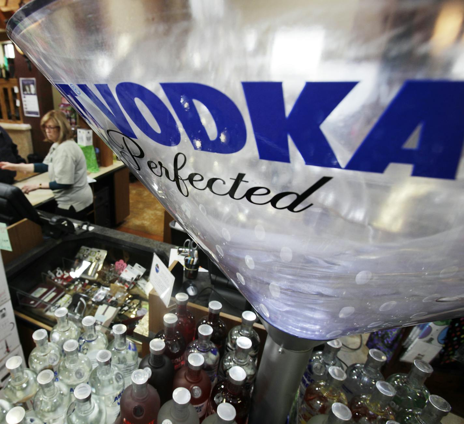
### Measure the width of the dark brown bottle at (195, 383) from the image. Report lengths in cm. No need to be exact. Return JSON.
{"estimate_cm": 10}

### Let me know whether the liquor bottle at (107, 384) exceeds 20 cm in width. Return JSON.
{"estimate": false}

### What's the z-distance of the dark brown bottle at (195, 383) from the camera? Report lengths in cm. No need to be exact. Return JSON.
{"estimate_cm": 93}

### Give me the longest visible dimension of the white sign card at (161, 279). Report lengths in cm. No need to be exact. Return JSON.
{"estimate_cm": 17}

